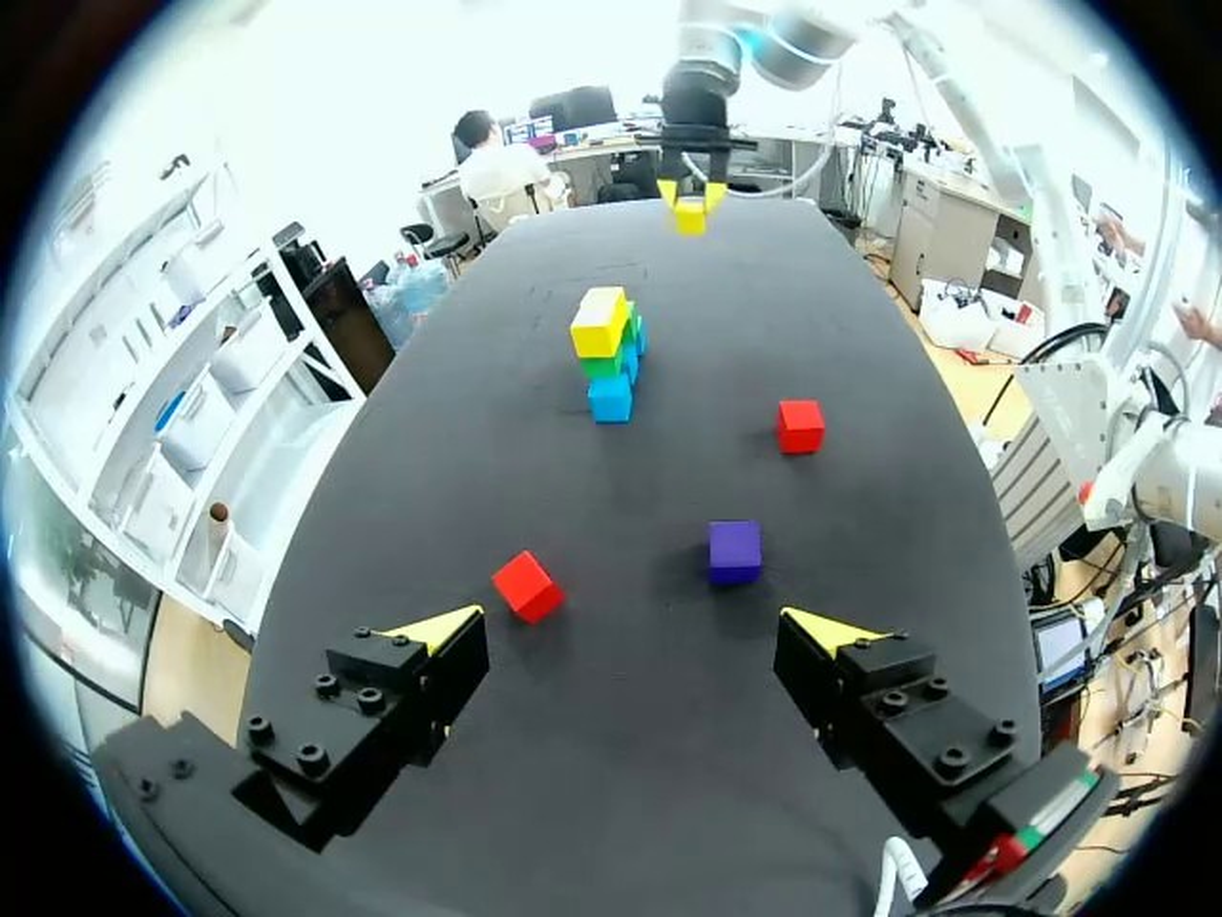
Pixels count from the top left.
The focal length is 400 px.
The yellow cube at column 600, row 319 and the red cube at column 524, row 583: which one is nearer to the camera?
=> That's the red cube.
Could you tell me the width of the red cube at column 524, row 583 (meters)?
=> Somewhere near 0.042 m.
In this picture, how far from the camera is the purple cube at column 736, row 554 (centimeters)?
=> The camera is 22.9 cm from the purple cube at column 736, row 554.
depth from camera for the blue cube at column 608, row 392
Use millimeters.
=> The depth is 325 mm.
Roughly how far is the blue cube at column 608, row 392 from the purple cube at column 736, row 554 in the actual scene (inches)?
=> ~6.7 in
